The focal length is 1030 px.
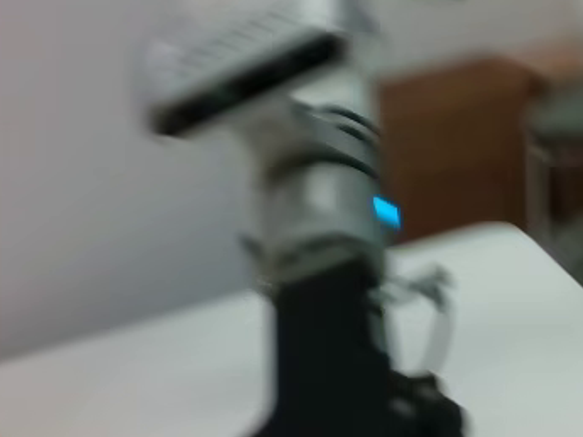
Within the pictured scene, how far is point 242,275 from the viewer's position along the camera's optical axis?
96.0cm

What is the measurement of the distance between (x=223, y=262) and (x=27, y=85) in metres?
0.24

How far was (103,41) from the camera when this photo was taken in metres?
0.86

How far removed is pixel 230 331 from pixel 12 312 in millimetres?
253

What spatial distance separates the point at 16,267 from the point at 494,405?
47.6 cm

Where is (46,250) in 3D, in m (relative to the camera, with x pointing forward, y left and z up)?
(0.888, 0.209, -0.028)

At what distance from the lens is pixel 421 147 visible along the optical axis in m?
2.07

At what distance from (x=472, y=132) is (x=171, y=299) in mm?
1262

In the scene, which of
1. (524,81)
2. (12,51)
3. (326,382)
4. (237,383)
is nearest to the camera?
(326,382)

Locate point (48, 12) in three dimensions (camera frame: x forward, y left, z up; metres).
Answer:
(0.839, 0.194, 0.165)

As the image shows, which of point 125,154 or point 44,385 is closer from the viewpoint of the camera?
point 44,385

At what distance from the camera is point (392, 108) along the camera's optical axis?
2.09m

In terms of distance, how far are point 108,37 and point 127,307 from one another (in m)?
0.24

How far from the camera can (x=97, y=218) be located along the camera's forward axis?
897mm

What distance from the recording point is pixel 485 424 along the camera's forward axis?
1.788 ft

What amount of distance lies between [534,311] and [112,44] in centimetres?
42.5

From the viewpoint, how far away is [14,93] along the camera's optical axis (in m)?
0.84

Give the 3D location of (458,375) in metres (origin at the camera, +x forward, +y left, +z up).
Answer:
(0.597, -0.098, -0.092)

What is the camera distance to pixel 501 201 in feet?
6.98

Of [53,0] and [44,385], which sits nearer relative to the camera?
[44,385]

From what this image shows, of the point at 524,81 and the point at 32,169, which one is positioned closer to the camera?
the point at 32,169

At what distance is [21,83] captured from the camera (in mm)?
845

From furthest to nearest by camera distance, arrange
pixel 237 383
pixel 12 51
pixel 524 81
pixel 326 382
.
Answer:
pixel 524 81, pixel 12 51, pixel 237 383, pixel 326 382
